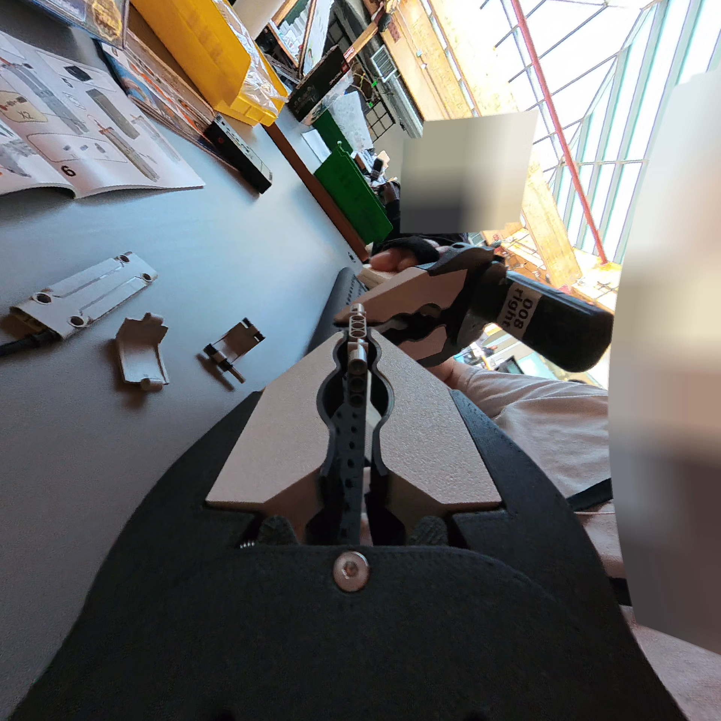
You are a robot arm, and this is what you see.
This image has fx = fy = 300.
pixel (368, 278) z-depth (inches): 8
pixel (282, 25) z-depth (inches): 159
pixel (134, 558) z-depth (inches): 2
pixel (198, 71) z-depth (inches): 19
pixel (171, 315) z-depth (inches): 9
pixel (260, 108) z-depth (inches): 23
